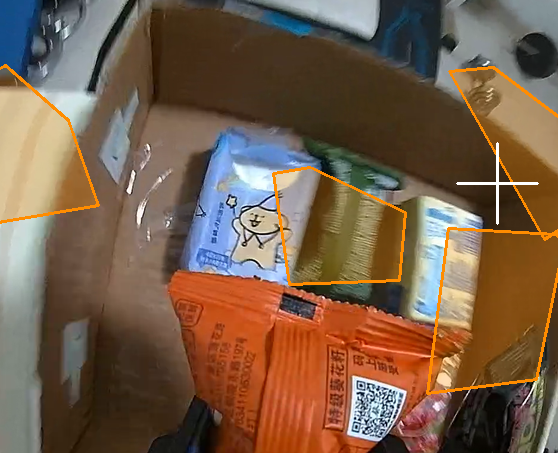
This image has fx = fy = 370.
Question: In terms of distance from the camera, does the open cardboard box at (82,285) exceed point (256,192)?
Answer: No

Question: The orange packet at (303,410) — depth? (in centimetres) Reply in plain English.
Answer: It's roughly 7.5cm from the lens.

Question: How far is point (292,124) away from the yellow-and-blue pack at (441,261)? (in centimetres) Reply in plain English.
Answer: Around 14.0cm, point to point.

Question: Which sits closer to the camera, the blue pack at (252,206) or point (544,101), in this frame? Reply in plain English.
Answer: The blue pack at (252,206) is the nearer one.

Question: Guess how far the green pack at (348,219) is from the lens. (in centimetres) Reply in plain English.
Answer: I'd say 21.9cm.

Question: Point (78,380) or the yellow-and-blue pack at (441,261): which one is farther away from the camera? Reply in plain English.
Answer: The yellow-and-blue pack at (441,261), it's more distant.

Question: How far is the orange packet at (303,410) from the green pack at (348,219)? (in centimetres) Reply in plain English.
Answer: Around 15.6cm, point to point.

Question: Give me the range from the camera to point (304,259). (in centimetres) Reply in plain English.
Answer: Estimated at 23.0cm.

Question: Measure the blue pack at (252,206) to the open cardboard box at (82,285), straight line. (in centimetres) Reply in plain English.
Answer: Best guess: 10.5cm.

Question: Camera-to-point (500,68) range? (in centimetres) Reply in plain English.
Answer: 142.1cm or so.

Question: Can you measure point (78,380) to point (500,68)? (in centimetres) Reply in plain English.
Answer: About 192.5cm apart.

